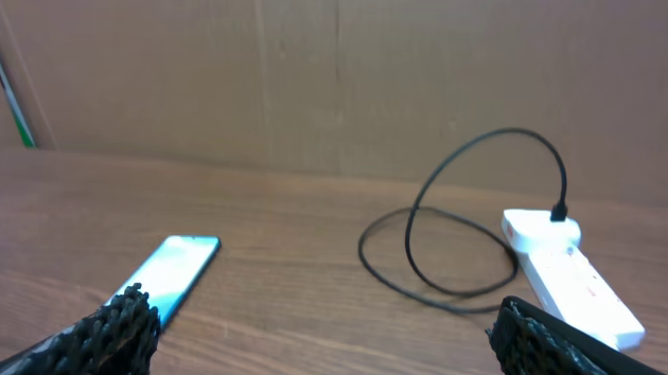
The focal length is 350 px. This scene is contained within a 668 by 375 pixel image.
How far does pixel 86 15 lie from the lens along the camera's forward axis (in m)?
0.68

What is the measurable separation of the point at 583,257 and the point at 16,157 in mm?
1111

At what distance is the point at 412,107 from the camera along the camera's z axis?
57.2 cm

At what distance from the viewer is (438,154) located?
1.943 feet

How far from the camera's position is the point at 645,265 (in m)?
0.40

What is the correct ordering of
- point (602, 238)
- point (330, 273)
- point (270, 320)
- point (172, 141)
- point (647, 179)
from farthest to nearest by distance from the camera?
point (172, 141), point (647, 179), point (602, 238), point (330, 273), point (270, 320)

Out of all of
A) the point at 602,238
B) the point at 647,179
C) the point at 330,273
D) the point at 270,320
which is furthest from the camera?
the point at 647,179

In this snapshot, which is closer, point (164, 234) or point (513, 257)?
point (513, 257)

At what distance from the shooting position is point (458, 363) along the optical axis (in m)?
0.29

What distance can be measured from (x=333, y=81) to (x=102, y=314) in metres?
0.56

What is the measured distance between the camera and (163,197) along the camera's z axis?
58.2 cm

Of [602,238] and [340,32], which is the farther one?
[340,32]

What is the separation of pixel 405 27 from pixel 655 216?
457 millimetres

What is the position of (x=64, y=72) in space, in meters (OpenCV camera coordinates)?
(-0.603, -0.257, 0.756)

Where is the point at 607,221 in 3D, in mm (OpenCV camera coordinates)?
(386, 49, 485)

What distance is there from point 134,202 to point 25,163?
40.8 centimetres

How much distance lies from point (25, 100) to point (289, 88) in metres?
0.71

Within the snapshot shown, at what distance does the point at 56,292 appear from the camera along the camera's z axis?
37.0 centimetres

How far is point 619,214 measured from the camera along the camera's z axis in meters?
0.50

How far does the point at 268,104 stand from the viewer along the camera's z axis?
0.64m

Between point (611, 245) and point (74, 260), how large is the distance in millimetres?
678

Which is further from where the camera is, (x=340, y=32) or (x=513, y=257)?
(x=340, y=32)

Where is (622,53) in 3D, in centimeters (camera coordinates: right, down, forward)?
(39.3, -18.3, 46.7)
